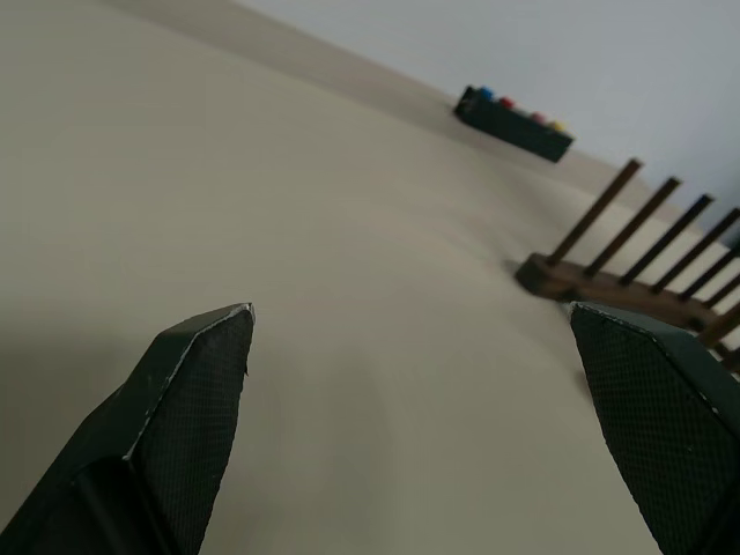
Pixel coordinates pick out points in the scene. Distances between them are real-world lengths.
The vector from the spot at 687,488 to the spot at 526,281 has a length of 24.9cm.
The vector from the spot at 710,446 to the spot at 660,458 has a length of 1.1cm.
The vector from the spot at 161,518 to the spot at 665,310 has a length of 37.1cm.
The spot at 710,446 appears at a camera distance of 6.0cm.
